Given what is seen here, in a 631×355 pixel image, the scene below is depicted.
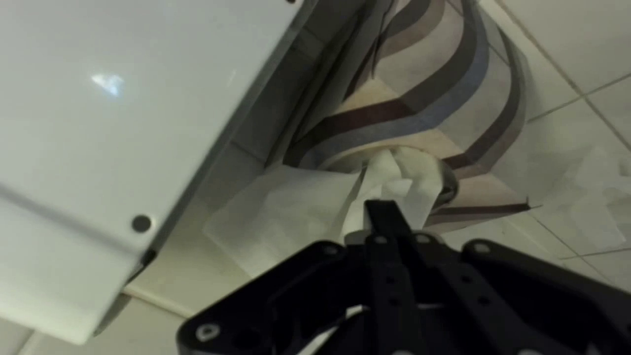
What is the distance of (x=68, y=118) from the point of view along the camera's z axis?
9.6cm

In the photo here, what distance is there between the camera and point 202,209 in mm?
218

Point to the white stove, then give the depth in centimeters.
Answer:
(123, 98), 10.2 centimeters

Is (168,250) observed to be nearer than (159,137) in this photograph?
No

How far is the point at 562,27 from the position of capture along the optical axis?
0.234 metres

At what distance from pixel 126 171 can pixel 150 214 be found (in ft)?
0.045

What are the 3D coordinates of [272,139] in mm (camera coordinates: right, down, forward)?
(-33, -29, 262)

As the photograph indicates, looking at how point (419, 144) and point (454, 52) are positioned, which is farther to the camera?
point (454, 52)

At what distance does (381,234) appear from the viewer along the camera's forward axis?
132mm

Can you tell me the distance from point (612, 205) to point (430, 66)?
266mm

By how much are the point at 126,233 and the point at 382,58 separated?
124mm

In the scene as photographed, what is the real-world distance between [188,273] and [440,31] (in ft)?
0.626

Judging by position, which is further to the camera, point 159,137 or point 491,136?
point 491,136

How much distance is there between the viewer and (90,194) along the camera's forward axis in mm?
97

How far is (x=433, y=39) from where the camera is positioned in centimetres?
18.6

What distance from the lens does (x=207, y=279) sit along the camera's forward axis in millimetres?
208

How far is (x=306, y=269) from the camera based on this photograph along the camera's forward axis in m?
0.109

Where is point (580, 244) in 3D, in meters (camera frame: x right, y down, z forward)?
(0.294, 0.072, 0.404)
